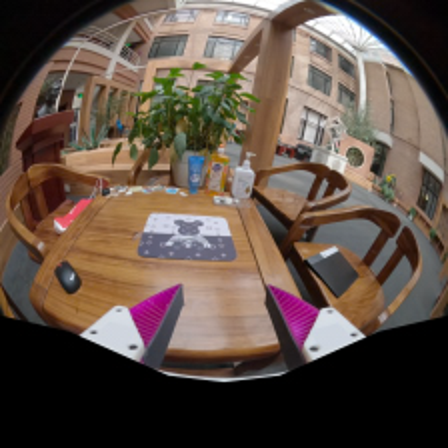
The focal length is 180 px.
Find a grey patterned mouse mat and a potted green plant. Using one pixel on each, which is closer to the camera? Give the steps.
Grey patterned mouse mat: at (189, 239), depth ≈ 46.9 cm
Potted green plant: at (187, 111), depth ≈ 91.3 cm
Comparison: 46.9 < 91.3
Answer: grey patterned mouse mat
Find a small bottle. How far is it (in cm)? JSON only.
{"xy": [243, 183], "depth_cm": 72.0}
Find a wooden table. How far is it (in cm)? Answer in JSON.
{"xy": [191, 291], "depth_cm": 33.3}
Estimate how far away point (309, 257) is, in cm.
73.6
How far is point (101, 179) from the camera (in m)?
0.767
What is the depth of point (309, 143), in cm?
647.6
